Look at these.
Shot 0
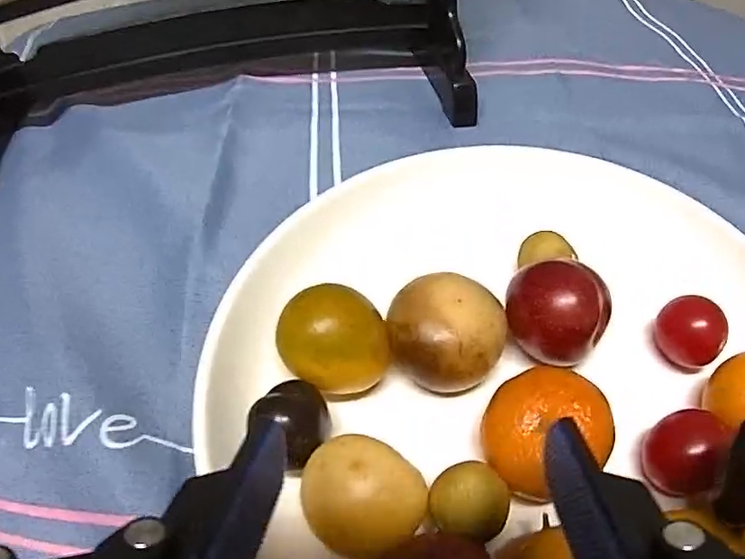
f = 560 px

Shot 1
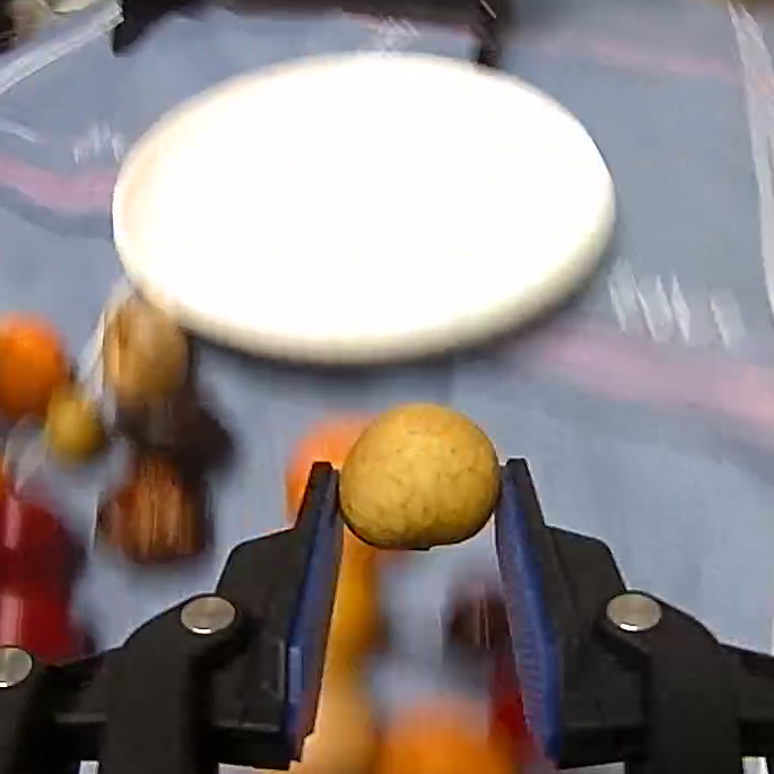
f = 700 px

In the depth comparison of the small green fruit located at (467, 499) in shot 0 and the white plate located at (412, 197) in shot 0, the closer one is the small green fruit.
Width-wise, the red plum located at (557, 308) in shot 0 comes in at 40 mm.
